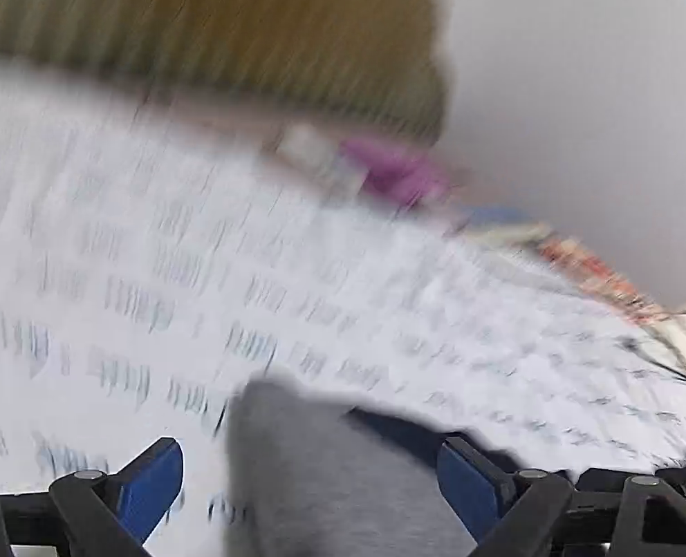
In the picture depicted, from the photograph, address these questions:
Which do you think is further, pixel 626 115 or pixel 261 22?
pixel 626 115

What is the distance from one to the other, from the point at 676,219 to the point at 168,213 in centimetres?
180.2

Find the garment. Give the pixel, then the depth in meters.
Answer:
[317, 485], 0.217 meters

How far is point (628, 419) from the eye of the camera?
467 millimetres

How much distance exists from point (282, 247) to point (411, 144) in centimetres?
127.5

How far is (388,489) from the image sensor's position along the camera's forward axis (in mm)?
225

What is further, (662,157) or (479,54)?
(479,54)

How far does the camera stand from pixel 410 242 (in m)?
0.619

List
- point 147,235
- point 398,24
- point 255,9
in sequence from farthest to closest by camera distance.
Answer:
point 398,24
point 255,9
point 147,235

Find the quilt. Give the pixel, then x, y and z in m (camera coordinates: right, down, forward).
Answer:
(40, 277), at (-0.185, -0.004, 0.277)

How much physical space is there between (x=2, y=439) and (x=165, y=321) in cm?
13.6

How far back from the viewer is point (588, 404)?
46.2 centimetres

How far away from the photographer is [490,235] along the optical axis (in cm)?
104.9

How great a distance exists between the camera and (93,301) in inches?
11.14

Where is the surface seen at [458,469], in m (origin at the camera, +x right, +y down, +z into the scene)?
(0.030, 0.047, 0.121)

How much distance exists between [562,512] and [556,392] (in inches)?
16.19

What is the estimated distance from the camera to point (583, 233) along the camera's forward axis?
1.755 m

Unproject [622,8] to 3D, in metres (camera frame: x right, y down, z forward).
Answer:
(1.068, -1.046, 1.556)

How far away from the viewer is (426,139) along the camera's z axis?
6.404 ft
